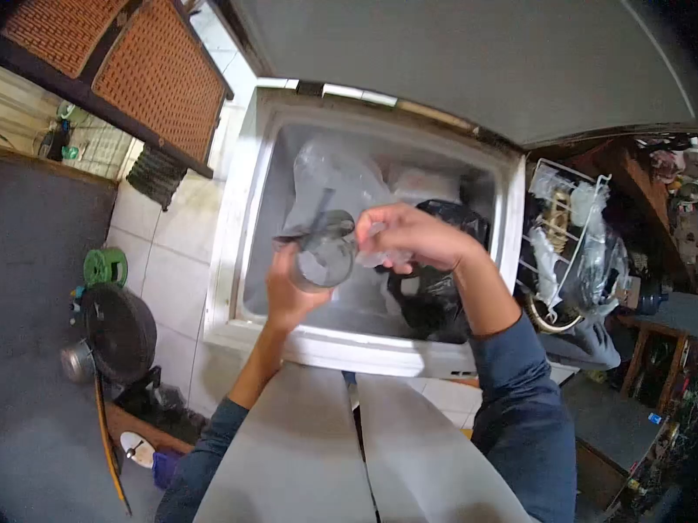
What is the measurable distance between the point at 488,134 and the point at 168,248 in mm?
1435

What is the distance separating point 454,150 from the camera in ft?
1.49

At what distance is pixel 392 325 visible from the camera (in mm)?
584

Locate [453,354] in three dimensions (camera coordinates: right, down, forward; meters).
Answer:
(0.197, 0.171, 0.451)

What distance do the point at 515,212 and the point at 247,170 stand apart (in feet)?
1.65

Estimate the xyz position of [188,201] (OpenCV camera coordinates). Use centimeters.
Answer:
(-80.3, -31.0, 115.7)

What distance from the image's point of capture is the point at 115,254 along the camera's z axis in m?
1.08

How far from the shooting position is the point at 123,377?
0.96 meters

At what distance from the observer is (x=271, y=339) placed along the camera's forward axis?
35.6cm

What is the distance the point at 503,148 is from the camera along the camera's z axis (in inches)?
17.30

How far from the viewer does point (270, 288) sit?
0.37 m

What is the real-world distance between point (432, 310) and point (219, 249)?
40.5 cm

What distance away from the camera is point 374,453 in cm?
19.0

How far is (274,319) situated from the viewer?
0.36 m

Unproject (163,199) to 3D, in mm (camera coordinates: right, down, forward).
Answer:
(-973, -339, 1147)

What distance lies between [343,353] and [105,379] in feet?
4.92
